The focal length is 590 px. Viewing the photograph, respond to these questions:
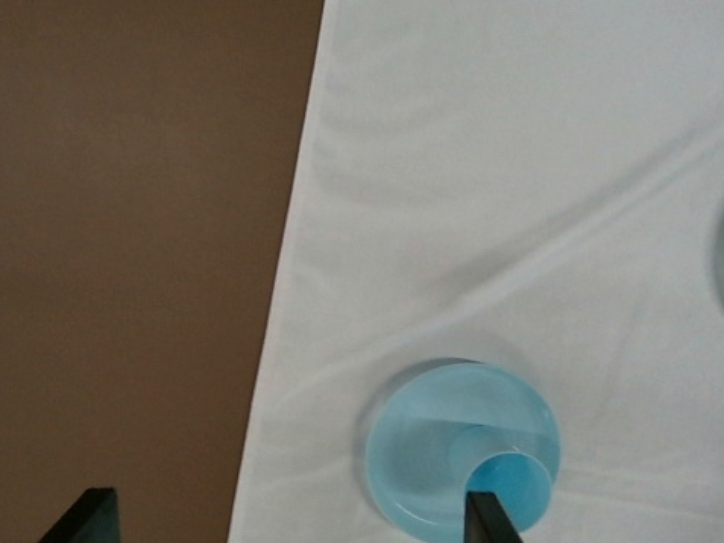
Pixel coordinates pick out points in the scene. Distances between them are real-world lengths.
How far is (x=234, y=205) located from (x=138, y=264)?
0.333 feet

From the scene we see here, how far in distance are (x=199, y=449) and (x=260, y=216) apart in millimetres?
228

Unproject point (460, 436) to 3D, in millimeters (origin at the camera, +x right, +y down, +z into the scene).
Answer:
(93, 157, 557)

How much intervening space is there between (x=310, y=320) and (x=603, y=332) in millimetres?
276

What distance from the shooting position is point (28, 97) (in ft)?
1.617

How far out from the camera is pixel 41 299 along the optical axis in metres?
0.513

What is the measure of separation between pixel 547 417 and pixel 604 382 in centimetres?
6.5

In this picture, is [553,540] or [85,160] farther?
[553,540]

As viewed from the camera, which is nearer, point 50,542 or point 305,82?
point 50,542

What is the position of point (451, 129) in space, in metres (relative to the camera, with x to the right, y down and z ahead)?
(0.078, -0.124, 0.529)

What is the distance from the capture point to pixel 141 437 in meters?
0.535

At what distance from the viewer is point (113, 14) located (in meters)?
0.492

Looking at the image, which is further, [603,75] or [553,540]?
[553,540]

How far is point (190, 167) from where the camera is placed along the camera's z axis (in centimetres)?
51.2

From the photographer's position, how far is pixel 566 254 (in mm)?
552

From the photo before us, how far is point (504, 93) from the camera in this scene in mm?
529

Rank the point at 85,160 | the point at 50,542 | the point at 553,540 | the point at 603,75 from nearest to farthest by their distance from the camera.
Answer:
the point at 50,542, the point at 85,160, the point at 603,75, the point at 553,540

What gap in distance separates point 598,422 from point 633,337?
0.089m

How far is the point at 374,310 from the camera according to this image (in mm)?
541

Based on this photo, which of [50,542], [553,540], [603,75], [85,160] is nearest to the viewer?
[50,542]

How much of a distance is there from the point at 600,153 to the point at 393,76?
0.198 metres

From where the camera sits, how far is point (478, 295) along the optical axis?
0.548 metres

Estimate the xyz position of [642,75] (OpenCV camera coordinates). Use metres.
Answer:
(0.246, -0.172, 0.538)
